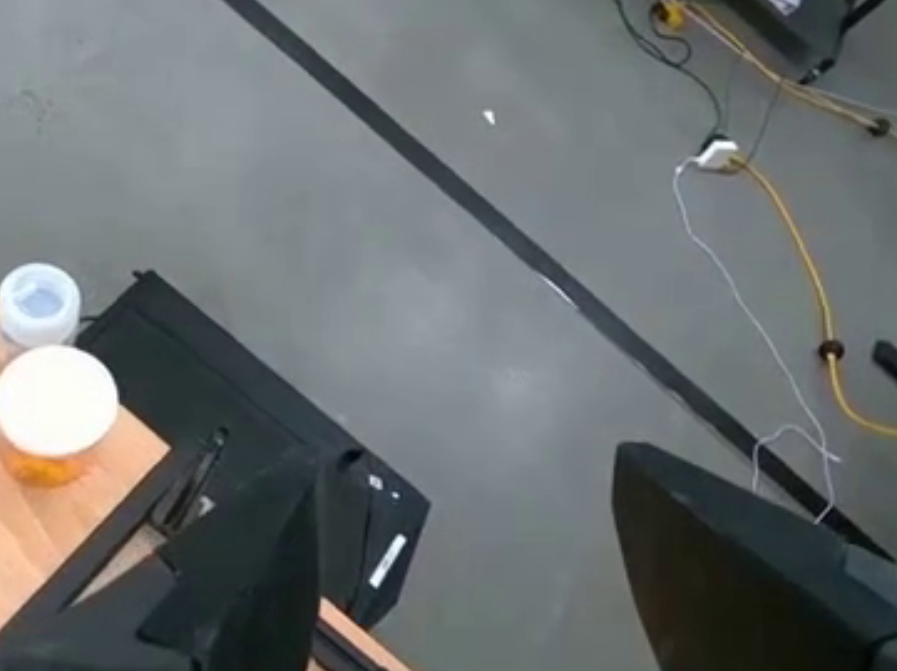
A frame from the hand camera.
is the white cap seen at (55, 396) left of the jaws -> Yes
What is the forward (approach-axis) distance from the jaw tips to the white cap seen at (55, 396)? Roughly is fine. Reply in plain English. -> Something like 19 centimetres.
